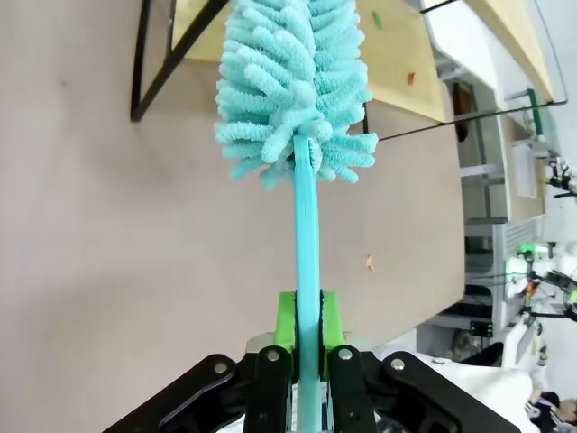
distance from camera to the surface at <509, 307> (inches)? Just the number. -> 63.8
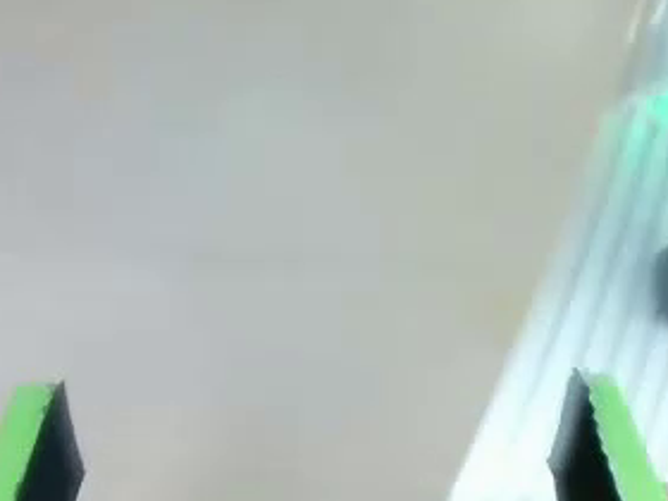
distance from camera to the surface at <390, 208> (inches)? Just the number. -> 17.5
